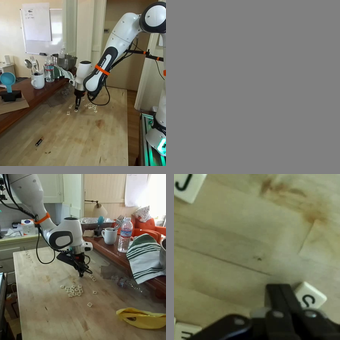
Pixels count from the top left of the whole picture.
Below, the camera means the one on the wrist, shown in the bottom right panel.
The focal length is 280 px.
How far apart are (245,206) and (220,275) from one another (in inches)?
1.81

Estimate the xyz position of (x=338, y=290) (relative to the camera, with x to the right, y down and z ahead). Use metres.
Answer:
(0.050, 0.021, 0.178)

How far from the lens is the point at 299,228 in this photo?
0.528 ft

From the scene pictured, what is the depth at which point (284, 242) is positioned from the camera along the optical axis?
0.538ft

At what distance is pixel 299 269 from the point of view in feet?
0.563

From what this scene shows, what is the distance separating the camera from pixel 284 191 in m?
0.152

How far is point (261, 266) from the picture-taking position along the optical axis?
17.0 cm

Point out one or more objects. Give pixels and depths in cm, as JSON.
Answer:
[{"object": "tile", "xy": [312, 295], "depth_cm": 17.9}]

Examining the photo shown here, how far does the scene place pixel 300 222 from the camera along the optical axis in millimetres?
159

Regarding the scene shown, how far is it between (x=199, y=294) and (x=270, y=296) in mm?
52

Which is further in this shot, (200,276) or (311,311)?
(200,276)

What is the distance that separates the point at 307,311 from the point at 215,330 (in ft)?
0.151

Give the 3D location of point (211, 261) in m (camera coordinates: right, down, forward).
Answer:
(-0.028, 0.003, 0.168)

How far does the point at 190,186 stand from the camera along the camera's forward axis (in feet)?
0.476

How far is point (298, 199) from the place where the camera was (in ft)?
0.505

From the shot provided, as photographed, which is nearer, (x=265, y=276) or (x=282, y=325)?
(x=282, y=325)

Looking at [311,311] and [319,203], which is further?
[319,203]
